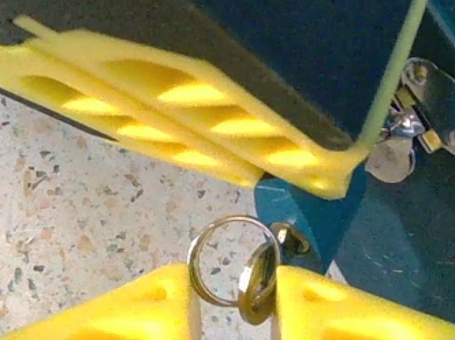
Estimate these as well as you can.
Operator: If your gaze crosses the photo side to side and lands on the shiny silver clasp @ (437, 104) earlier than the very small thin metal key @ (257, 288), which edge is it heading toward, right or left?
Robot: left
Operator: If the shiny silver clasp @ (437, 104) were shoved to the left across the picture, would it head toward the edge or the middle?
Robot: the middle
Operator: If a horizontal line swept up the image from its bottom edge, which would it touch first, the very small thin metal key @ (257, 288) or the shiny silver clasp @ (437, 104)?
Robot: the very small thin metal key
